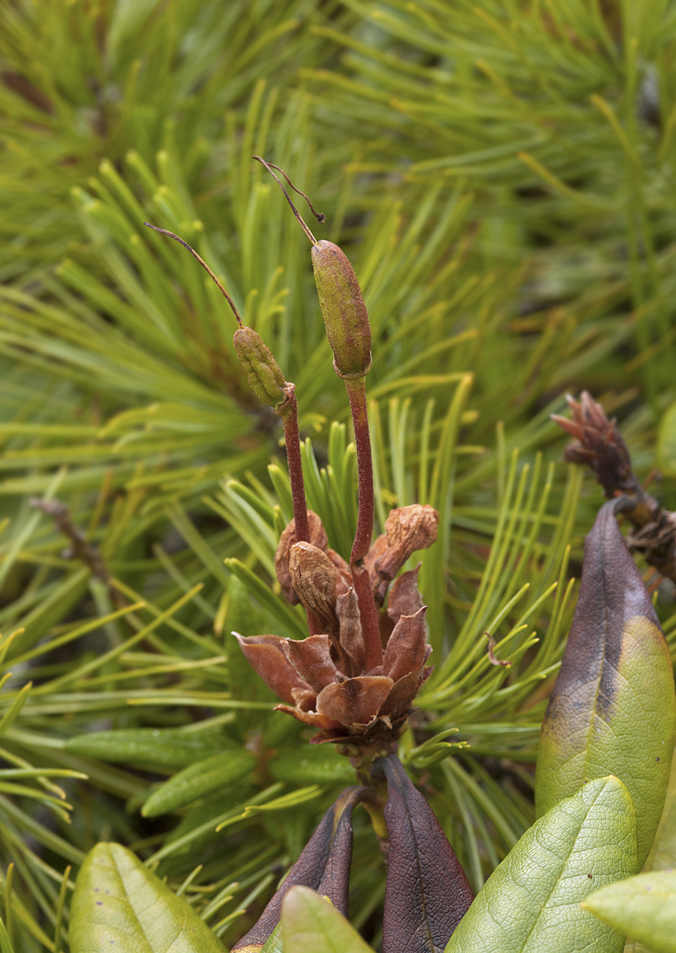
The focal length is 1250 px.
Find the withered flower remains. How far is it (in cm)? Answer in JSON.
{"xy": [333, 590], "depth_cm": 13.8}
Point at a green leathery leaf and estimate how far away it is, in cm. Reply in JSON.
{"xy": [612, 689], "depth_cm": 14.1}
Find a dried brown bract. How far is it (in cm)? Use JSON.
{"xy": [598, 445], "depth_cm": 16.5}
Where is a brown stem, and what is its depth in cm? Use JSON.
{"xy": [365, 523], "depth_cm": 13.5}
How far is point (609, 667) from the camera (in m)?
0.14
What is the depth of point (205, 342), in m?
0.21
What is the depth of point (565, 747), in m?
0.14
